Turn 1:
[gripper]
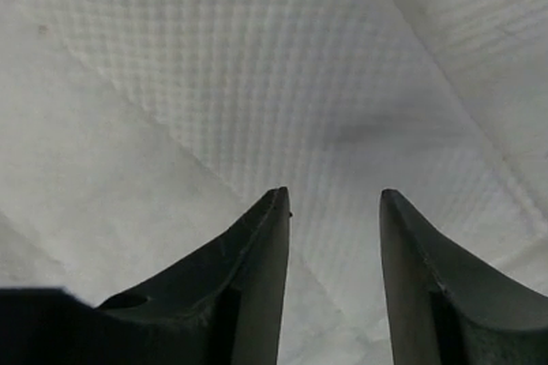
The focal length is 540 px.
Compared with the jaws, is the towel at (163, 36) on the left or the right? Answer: left
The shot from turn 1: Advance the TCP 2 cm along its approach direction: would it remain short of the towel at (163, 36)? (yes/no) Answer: yes
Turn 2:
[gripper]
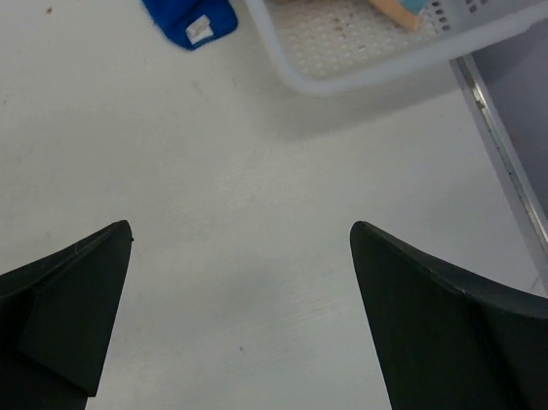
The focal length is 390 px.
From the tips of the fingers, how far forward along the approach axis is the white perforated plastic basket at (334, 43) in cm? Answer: 28.8 cm
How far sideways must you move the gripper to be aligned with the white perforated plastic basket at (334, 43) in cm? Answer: right by 9.5 cm
